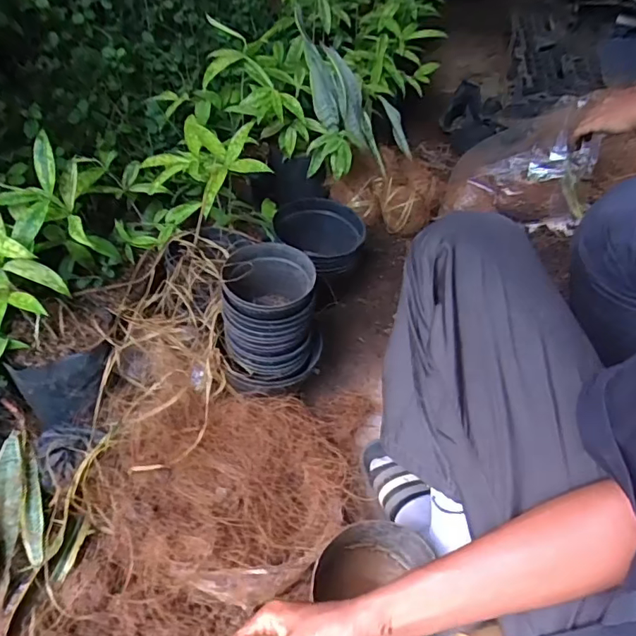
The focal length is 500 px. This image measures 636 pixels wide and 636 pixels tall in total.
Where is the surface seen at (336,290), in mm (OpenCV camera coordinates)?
(38, -56, 1017)

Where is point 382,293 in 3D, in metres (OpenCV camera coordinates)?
(0.137, -0.052, 1.070)

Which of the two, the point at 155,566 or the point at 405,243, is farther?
the point at 405,243

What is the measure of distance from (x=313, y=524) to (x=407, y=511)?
0.14 m

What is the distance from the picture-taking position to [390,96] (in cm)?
122.4

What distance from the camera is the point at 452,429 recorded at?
481mm

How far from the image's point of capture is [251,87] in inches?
42.27

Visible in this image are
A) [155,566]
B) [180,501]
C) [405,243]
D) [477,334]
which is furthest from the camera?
[405,243]

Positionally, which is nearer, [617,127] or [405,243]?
[617,127]

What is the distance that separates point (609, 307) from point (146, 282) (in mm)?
666

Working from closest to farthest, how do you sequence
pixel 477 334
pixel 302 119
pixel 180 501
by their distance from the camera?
1. pixel 477 334
2. pixel 180 501
3. pixel 302 119

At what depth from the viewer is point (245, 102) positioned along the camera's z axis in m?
1.04

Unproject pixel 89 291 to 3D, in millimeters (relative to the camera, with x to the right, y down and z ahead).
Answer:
(-364, -42, 798)

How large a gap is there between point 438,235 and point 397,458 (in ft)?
0.96

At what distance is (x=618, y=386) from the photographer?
1.189 feet

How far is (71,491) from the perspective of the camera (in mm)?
663

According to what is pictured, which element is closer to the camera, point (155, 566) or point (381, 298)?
point (155, 566)

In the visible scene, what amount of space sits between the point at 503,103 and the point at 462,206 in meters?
0.55

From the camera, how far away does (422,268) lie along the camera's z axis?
1.696 ft

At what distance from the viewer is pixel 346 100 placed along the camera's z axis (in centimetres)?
107.2

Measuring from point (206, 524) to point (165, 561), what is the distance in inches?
2.53

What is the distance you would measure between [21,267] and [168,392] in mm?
262

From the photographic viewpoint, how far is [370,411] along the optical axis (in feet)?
2.83
